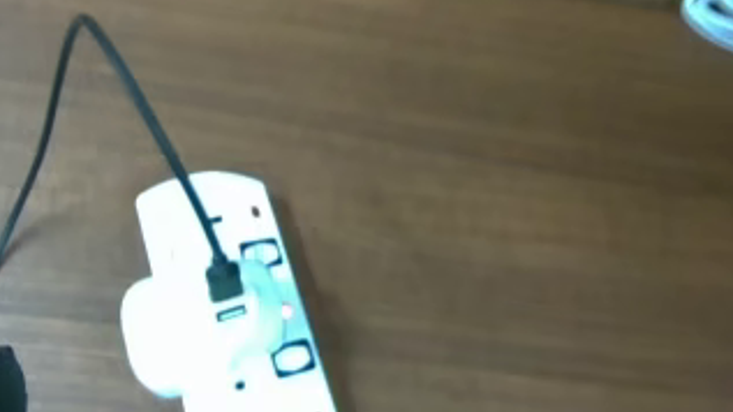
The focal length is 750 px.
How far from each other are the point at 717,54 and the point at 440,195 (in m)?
0.219

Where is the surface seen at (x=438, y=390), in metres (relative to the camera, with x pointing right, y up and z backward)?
(0.036, -0.090, -0.385)

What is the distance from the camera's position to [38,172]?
0.406 m

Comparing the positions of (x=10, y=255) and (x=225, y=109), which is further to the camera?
(x=225, y=109)

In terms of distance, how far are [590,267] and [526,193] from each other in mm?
54

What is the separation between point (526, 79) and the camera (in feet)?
1.502

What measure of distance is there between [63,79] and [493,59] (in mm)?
257

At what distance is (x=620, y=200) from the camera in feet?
1.421

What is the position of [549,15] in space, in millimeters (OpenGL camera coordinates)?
(120, 125, -479)

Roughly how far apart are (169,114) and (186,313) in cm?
14.2

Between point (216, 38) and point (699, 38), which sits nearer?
point (216, 38)

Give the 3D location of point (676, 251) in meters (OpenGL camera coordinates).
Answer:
(0.175, -0.025, -0.424)

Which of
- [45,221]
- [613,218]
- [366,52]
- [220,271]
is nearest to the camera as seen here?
[220,271]

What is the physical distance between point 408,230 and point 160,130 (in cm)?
14.6

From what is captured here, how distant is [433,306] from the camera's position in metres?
0.400

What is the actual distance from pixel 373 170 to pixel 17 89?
0.681 ft

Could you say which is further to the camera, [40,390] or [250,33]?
[250,33]

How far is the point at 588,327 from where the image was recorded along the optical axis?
1.322 ft

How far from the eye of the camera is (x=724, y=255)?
0.425 meters

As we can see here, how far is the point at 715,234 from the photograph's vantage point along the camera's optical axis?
0.430m

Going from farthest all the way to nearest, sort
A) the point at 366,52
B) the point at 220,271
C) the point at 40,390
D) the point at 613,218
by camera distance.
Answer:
the point at 366,52 > the point at 613,218 > the point at 40,390 > the point at 220,271

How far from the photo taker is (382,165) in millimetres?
428

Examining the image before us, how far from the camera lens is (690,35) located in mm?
483
